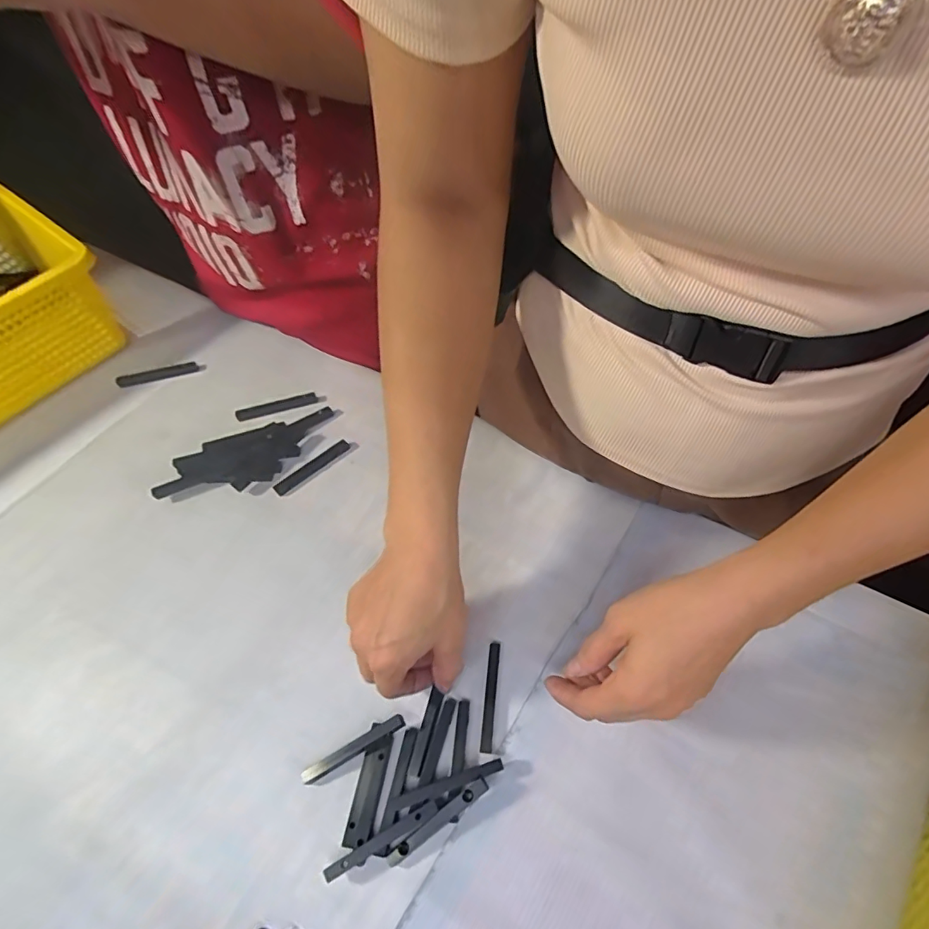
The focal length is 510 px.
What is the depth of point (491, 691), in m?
0.367
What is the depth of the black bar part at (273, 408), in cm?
49.2
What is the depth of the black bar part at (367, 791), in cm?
34.0
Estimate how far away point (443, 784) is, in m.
0.337
